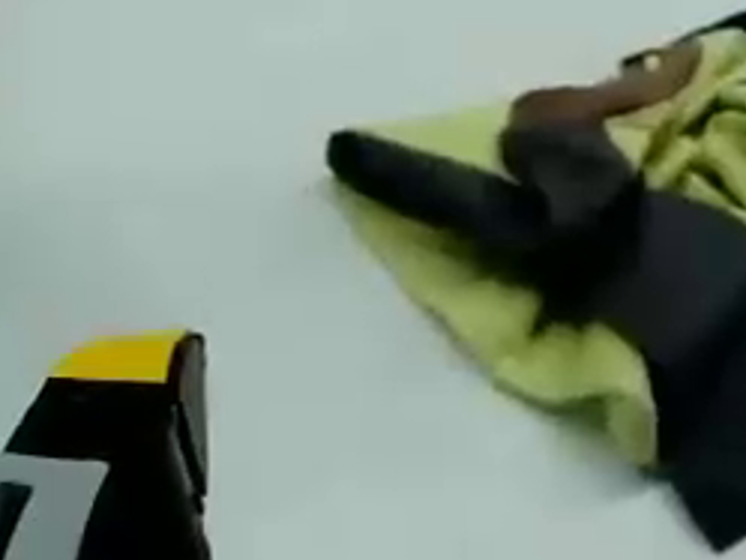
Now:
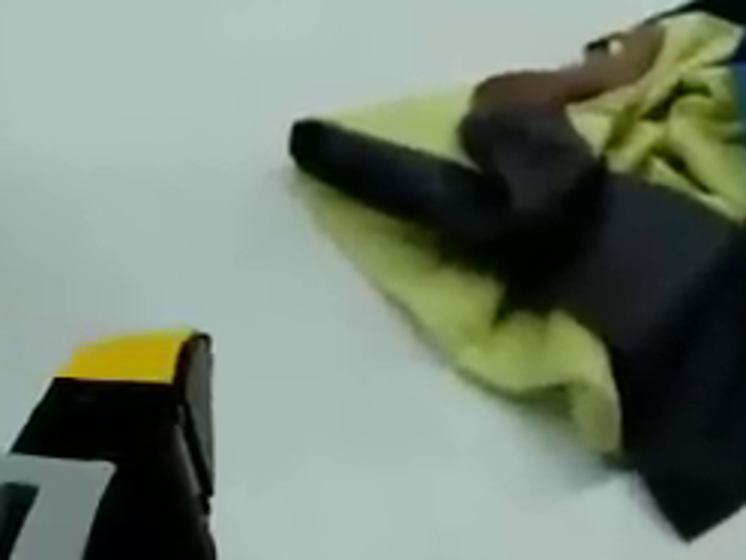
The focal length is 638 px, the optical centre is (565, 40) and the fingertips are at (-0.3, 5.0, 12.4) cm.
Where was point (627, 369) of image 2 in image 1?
[664, 382]
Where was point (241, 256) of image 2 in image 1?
[274, 266]
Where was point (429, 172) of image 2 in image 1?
[468, 184]
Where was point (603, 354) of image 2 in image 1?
[641, 367]
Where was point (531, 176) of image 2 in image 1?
[569, 190]
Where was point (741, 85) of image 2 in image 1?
out of view
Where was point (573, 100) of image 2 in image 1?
[611, 115]
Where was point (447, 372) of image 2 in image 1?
[483, 383]
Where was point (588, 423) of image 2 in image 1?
[624, 435]
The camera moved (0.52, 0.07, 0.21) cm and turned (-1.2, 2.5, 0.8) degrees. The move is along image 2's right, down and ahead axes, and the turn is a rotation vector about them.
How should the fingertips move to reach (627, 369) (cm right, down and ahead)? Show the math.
Match in image 1: (664, 382)
Lens distortion: too large to triangulate
Depth by eye ≈ 17.0 cm
Right of the camera ≈ 1.9 cm
Down from the camera ≈ 9.7 cm
From the fingertips = (right, down, depth) - fingertips = (1.9, 9.7, 17.0) - (-0.3, 5.0, 12.4) = (2.2, 4.7, 4.6) cm
If I closed now, would that point be between the fingertips? no
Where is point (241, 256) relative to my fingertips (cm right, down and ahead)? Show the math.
Match in image 1: (274, 266)
Lens distortion: too large to triangulate
Depth by eye ≈ 23.4 cm
Right of the camera ≈ -13.7 cm
Down from the camera ≈ 9.1 cm
From the fingertips = (right, down, depth) - fingertips = (-13.7, 9.1, 23.4) - (-0.3, 5.0, 12.4) = (-13.4, 4.1, 11.0) cm
If I closed now, would that point be between the fingertips? no
